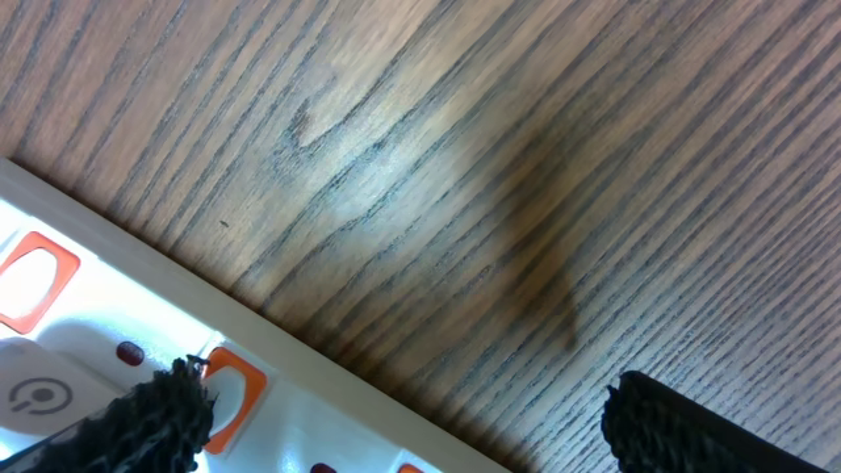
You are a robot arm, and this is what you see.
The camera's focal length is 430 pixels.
Say the depth of the grey power sign at column 38, row 393. Use m.
0.081 metres

From the jaws, how far left or right is the grey power sign at column 38, row 393 in m?
Left by 0.072 metres

side-to-side offset of the socket at column 118, row 309 from fingertips
Use m.
Left by 0.072 metres

What depth does the camera see the socket at column 118, row 309 at in m?
0.102 metres

Looking through the gripper camera, what's the vertical distance between the gripper's aim line and the socket at column 118, row 309 in m?
Up by 0.012 metres

